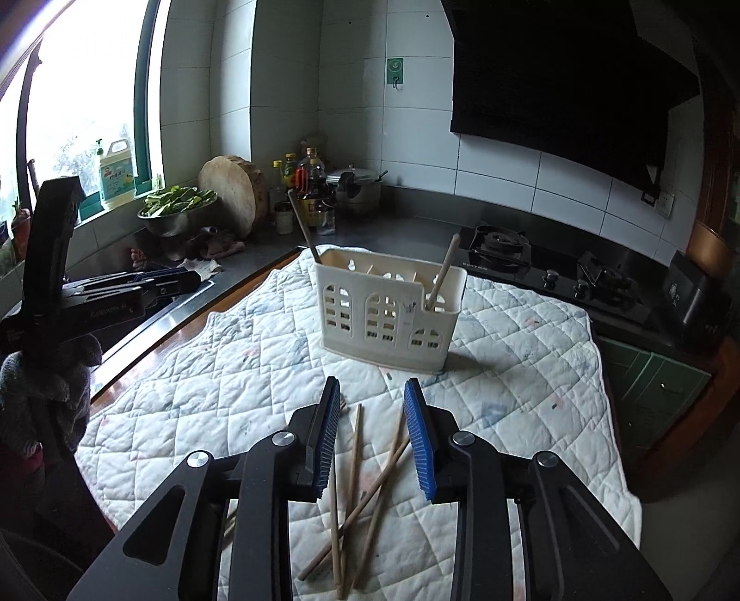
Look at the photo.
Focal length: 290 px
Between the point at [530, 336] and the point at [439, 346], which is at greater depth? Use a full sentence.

Comparing the point at [439, 346] and the point at [530, 336], the more distant object is the point at [530, 336].

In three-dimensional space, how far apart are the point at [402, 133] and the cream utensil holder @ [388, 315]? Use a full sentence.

The cream utensil holder @ [388, 315] lies at a distance from the point at [402, 133] of about 99.7 centimetres.

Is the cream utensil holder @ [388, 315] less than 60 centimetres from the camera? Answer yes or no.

Yes

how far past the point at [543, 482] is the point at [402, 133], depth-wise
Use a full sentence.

The point at [402, 133] is farther from the camera than the point at [543, 482] by 95.7 centimetres.

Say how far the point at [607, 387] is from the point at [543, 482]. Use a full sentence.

The distance separating the point at [607, 387] and the point at [543, 482] is roughly 50.6 centimetres.

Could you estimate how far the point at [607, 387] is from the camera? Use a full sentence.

Seen from the camera, the point at [607, 387] lies at a depth of 36.2 centimetres.

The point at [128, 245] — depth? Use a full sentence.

In this image, the depth of the point at [128, 245] is roughly 68.9 centimetres.

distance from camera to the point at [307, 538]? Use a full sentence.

The camera sees the point at [307, 538] at a depth of 20.6 centimetres.

